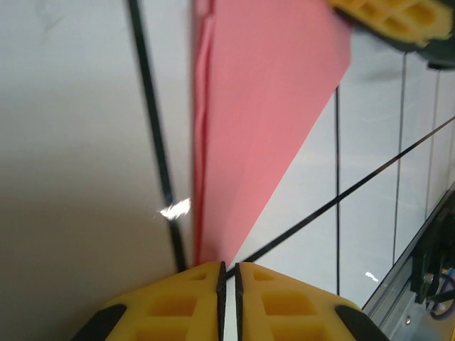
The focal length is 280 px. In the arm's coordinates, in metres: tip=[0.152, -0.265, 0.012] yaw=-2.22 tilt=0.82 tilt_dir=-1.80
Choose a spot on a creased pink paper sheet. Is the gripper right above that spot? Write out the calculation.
Creased pink paper sheet: pixel (272, 62)
Going straight down, the gripper lands at: (219, 268)
Offset right in the picture: about 0.026 m
Offset up in the picture: about 0.072 m
Picture right, in the arm's axes = (cos(yaw), sin(yaw)) = (cos(-2.22), sin(-2.22)) = (-0.605, -0.797)
Picture up, in the arm's axes = (-sin(yaw), cos(yaw)) = (0.797, -0.605)
Move = offset right * picture right + offset up * picture up = 0.026 * (-0.605, -0.797) + 0.072 * (0.797, -0.605) = (0.042, -0.064) m
New position = tip + move = (0.152, -0.265) + (0.042, -0.064) = (0.194, -0.329) m
Length of the move = sqrt(0.042^2 + (-0.064)^2) = 0.077 m
Lined up (within 0.02 m)? 0.077 >= 0.02, so no
